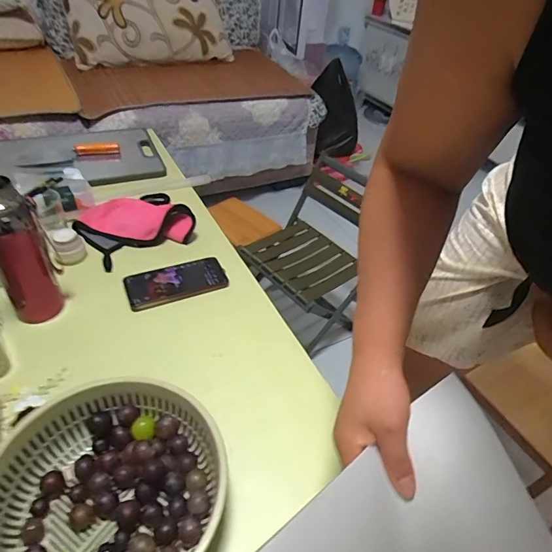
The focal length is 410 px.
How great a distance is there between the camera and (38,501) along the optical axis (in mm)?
422

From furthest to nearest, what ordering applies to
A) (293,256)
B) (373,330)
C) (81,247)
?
(293,256) > (81,247) > (373,330)

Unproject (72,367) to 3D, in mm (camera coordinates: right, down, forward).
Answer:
(-286, 129, 578)

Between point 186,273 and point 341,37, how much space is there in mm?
2376

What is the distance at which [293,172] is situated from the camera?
188.1 centimetres

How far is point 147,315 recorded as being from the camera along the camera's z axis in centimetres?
65.1

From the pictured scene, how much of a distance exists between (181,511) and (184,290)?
1.123 feet

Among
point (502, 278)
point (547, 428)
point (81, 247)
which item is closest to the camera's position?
point (502, 278)

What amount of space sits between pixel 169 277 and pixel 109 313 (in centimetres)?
11.3

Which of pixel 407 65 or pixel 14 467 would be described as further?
pixel 14 467

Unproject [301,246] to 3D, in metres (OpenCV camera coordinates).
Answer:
(0.074, -0.085, 1.203)

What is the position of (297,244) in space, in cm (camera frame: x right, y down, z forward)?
(6.5, -9.4, 121.1)

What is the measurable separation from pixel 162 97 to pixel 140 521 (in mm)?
1845

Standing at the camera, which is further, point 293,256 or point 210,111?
point 210,111

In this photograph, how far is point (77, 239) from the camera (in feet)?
2.321

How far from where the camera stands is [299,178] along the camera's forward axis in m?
1.940

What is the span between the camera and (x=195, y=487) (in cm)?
44.1

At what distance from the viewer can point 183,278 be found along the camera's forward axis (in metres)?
0.699

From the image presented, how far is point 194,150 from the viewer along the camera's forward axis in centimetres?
150.5

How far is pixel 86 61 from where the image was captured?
1.614 m

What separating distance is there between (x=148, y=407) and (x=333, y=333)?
2.842 feet

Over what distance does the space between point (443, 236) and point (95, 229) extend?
0.624m

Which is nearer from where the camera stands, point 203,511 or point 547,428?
point 203,511
